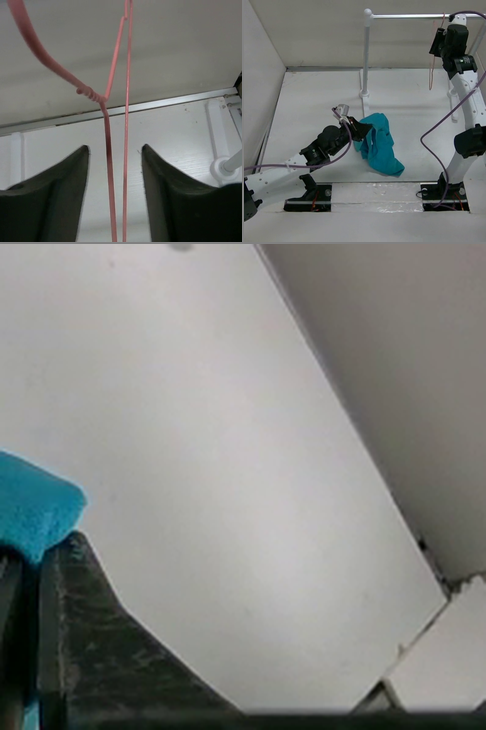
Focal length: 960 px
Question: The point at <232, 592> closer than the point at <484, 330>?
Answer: Yes.

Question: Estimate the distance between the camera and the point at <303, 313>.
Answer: It's 80.1 cm away.

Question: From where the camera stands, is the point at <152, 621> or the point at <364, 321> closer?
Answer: The point at <152, 621> is closer to the camera.

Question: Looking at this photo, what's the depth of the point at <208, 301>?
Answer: It's roughly 65.8 cm from the lens.

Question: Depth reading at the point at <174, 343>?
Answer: Close to 60.9 cm.

